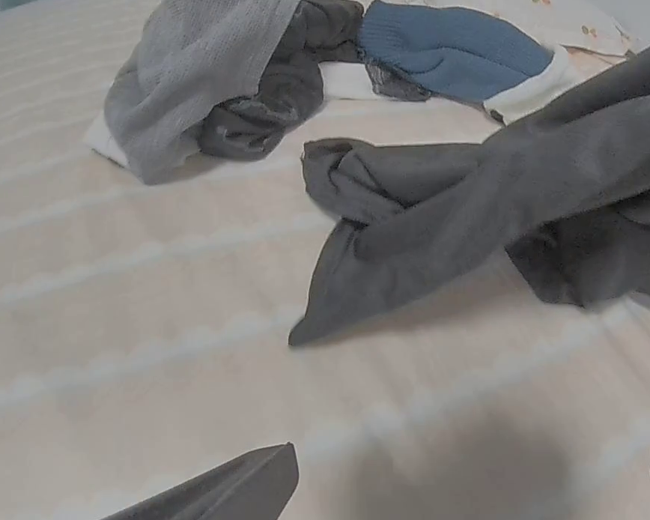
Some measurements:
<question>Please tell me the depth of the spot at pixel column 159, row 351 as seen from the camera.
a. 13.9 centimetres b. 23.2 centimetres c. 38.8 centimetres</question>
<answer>b. 23.2 centimetres</answer>
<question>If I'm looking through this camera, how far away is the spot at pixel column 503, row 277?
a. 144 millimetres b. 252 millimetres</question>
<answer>b. 252 millimetres</answer>
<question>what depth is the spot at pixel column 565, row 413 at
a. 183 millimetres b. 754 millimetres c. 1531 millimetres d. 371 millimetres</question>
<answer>a. 183 millimetres</answer>
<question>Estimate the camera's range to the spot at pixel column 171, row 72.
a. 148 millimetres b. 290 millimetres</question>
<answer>b. 290 millimetres</answer>
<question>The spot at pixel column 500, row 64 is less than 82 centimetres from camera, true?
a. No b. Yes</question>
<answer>b. Yes</answer>
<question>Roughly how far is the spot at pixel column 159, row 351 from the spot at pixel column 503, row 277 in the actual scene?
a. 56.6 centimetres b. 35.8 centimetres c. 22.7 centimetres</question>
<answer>c. 22.7 centimetres</answer>
